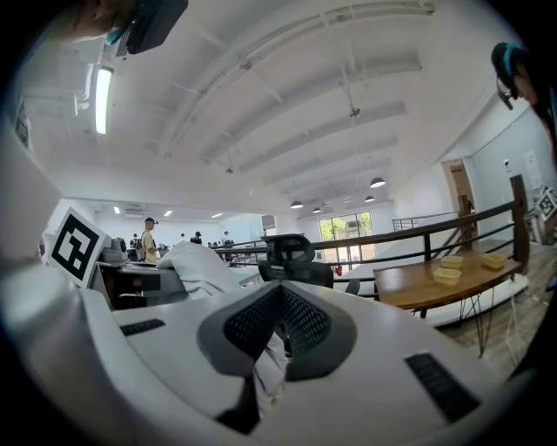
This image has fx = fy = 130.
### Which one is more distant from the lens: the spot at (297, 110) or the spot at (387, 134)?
The spot at (387, 134) is further away.

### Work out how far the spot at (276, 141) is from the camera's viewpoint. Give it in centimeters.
351 centimeters, roughly.

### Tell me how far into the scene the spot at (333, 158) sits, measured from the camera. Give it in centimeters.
That's 418 centimeters.

